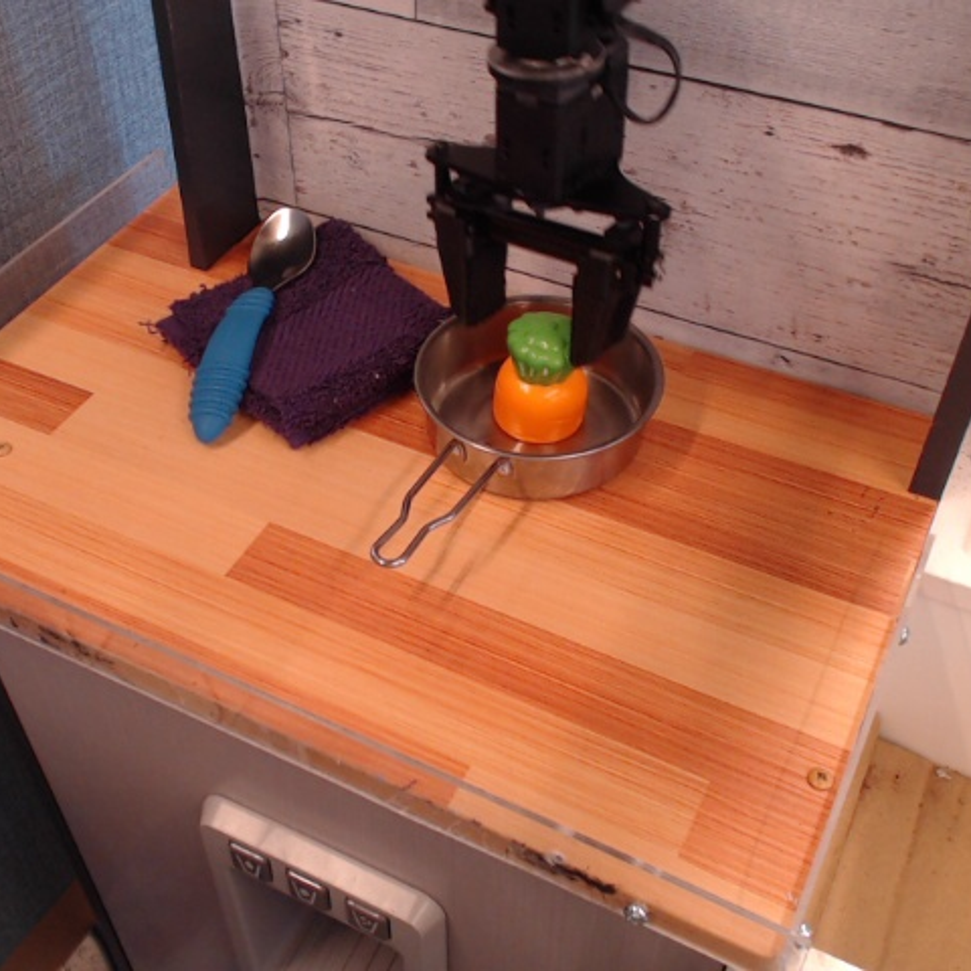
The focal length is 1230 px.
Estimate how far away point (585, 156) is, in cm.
44.0
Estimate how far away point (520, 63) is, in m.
0.414
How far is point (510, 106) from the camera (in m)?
0.426
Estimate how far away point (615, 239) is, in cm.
43.7
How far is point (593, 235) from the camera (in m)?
0.451
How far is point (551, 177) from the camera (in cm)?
43.2
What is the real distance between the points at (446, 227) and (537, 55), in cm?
8.1
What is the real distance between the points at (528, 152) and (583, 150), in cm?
2.1
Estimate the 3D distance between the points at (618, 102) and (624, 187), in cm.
3.2
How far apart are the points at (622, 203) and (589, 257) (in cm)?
2.2
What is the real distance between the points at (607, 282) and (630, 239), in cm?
1.7
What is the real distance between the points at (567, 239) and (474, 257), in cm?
4.5
